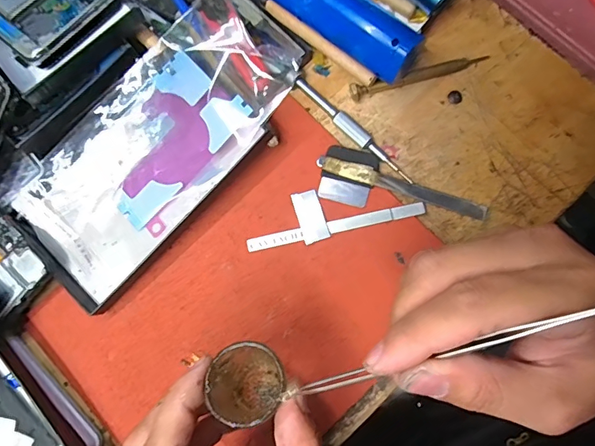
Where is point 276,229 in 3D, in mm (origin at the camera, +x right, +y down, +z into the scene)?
(-14, 5, 315)

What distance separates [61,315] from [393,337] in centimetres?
25.4

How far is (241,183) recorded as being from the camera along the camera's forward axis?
12.81 inches

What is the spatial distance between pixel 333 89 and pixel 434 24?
95mm

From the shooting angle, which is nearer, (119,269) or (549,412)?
(549,412)

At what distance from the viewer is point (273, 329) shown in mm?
304

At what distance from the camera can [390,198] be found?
31.3 centimetres

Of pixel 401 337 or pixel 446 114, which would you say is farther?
pixel 446 114

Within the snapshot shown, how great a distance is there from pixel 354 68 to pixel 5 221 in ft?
0.855

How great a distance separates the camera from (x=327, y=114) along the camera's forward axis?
0.329 m

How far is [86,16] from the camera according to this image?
294mm

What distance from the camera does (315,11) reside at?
0.299 m

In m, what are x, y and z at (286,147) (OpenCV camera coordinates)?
(-0.008, -0.056, 0.327)

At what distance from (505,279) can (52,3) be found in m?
0.314

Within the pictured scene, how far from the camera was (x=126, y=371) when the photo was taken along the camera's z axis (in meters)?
0.309

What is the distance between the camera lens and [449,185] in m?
0.314

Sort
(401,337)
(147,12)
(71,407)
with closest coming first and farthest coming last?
(401,337), (71,407), (147,12)

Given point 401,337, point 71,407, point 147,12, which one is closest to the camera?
point 401,337

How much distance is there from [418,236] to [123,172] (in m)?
0.211

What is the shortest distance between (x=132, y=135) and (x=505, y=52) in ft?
0.926

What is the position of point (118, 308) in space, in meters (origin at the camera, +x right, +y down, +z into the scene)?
(-0.124, 0.059, 0.317)

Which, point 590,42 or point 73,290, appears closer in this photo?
point 73,290

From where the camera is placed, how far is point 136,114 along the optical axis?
0.310 m
